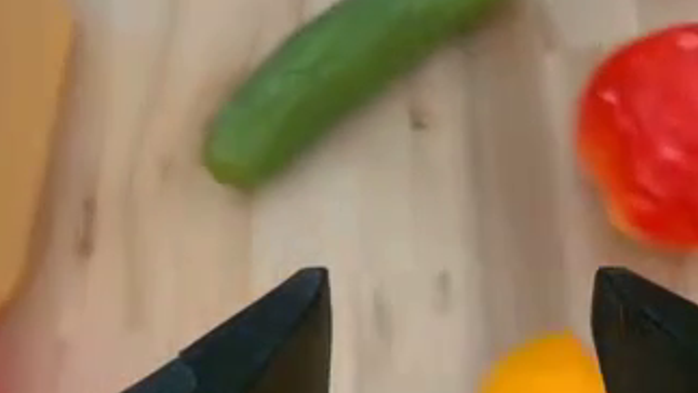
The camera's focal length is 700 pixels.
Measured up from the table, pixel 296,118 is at 2.8 centimetres.
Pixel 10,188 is 3.2 centimetres above the table.
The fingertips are 16.4 centimetres off the table.
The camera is 27.3 centimetres above the table.
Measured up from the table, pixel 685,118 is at 5.8 centimetres.
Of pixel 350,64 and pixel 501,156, pixel 501,156 is lower.
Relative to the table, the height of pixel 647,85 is 5.7 centimetres.
